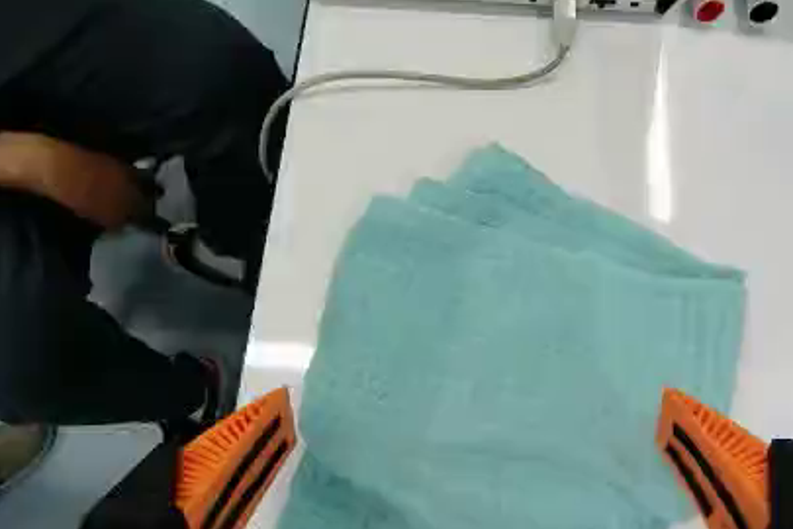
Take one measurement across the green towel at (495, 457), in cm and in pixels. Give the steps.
Real span ≈ 17.1 cm
Opposite edges: (302, 403), (688, 512)
Apparent span = √((688 − 302)² + (512 − 403)²) = 401 px
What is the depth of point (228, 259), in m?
0.835
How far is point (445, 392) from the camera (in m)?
0.195
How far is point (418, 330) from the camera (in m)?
0.207
